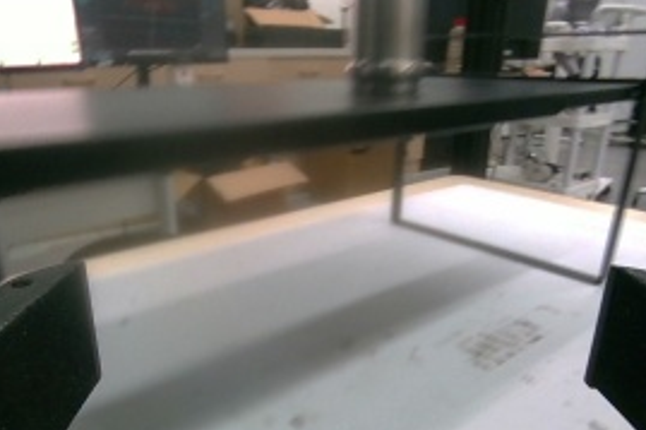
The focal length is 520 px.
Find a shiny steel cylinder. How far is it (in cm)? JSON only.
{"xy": [387, 66], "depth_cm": 27.5}
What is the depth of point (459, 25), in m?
2.090
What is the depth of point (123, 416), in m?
0.259
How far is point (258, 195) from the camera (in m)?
2.396
